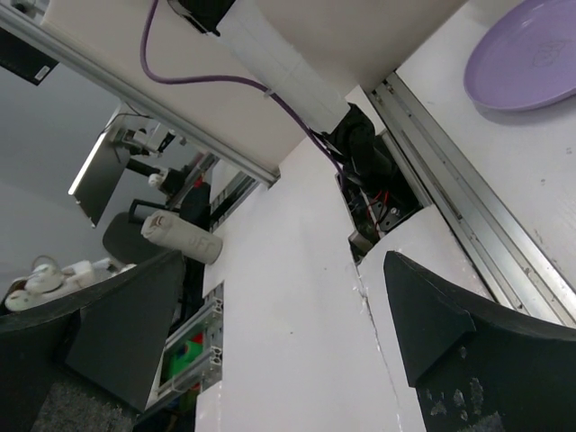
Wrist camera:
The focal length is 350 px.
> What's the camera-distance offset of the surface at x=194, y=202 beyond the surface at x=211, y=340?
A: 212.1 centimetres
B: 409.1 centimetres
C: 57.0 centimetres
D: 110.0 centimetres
C
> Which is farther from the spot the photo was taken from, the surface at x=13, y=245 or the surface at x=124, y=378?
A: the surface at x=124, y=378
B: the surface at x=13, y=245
B
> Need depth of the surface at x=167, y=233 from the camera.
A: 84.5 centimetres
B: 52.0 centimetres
A
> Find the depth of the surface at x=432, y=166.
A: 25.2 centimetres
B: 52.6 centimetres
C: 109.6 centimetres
B
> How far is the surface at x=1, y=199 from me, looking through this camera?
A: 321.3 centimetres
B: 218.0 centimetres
B
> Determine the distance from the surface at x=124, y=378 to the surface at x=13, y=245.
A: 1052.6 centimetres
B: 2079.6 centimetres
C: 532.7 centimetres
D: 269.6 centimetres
D
